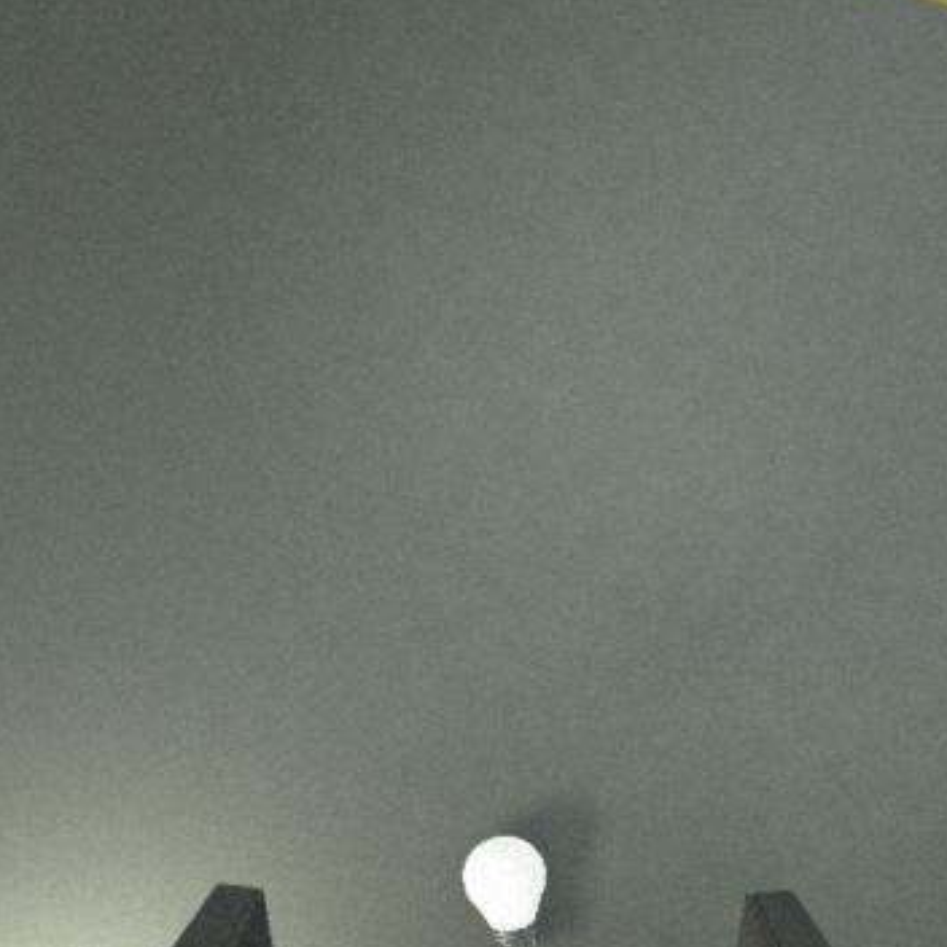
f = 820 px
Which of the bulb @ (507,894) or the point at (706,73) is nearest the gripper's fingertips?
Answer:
The bulb @ (507,894)
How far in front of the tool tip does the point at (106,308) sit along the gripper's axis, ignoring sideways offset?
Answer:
17.2 cm
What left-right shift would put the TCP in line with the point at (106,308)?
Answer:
15.8 cm left
